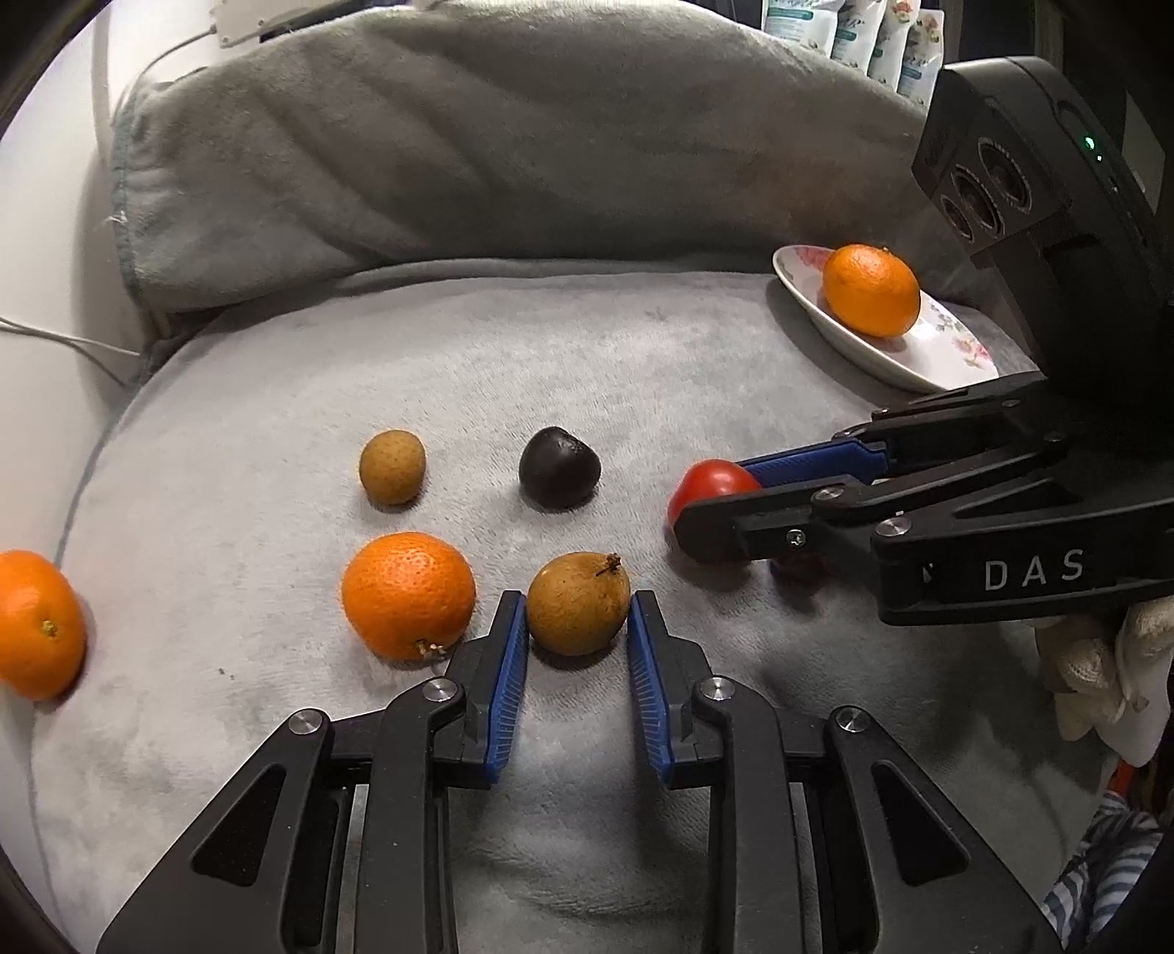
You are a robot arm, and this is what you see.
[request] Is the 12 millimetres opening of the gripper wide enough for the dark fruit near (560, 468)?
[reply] No
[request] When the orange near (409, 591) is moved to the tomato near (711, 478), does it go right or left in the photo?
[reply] Right
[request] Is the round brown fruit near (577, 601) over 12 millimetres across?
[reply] Yes
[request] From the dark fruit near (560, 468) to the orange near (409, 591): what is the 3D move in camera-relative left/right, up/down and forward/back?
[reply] 35 millimetres left, then 31 millimetres down, then 44 millimetres back
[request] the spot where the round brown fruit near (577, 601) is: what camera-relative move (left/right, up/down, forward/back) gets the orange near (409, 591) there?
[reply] 40 millimetres right, then 2 millimetres down, then 4 millimetres forward
